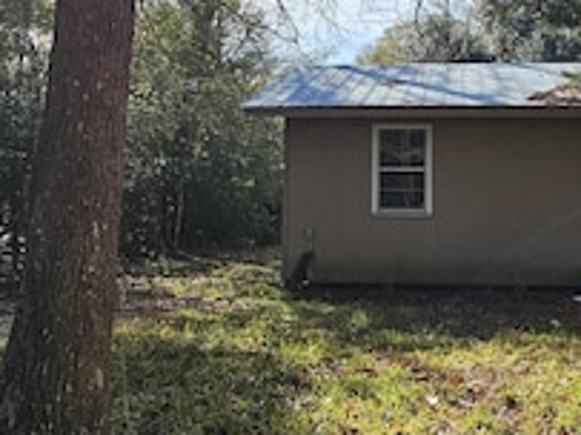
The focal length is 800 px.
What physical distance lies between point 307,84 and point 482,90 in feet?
7.84

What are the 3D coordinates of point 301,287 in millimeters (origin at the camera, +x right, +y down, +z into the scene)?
(202, 878, 10376)

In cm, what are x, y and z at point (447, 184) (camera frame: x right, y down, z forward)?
(203, -42, 999)

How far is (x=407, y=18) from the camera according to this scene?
655cm

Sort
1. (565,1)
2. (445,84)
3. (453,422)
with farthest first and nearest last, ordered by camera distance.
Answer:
(445,84)
(565,1)
(453,422)

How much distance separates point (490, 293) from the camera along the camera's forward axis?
32.0ft

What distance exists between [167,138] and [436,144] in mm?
5885

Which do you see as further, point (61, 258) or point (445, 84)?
point (445, 84)

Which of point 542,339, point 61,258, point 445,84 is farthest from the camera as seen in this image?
point 445,84

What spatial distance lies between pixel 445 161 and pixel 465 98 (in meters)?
0.85

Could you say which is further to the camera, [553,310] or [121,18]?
[553,310]

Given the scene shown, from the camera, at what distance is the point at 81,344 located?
3338 millimetres

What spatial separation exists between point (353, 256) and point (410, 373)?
4.18 meters

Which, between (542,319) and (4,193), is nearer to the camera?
(542,319)

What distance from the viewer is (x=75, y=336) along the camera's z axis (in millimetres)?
3320

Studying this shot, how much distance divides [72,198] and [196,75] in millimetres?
11582

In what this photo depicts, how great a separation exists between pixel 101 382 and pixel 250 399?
7.70 feet

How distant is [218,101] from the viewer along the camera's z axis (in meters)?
15.3

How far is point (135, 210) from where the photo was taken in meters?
14.4

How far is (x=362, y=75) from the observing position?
11413 mm

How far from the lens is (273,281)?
1153 centimetres

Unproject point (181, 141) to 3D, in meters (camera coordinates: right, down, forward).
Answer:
(-1.92, -1.43, 15.16)

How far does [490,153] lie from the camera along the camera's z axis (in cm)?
989
